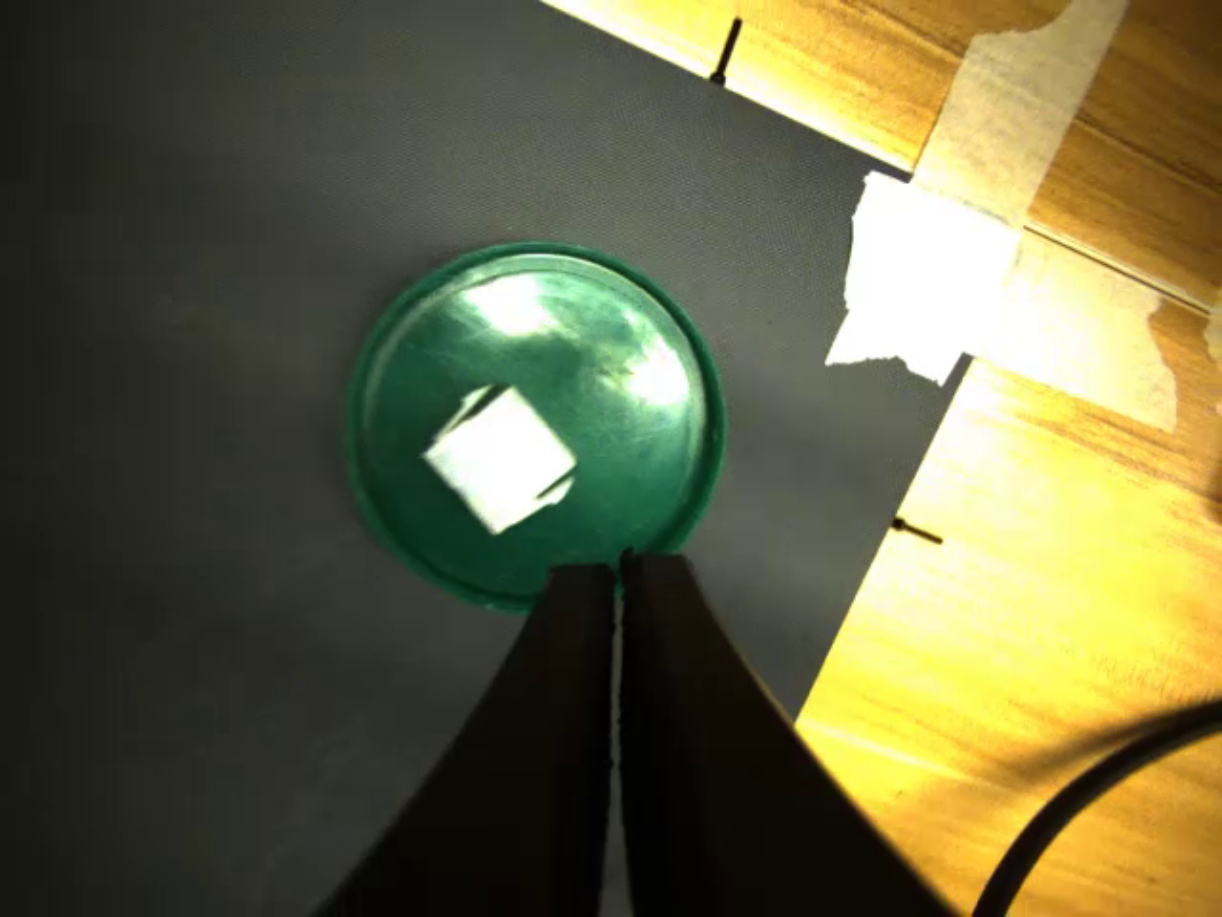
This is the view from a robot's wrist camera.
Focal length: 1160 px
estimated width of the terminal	23 millimeters
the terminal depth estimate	205 millimeters
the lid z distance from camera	211 millimeters
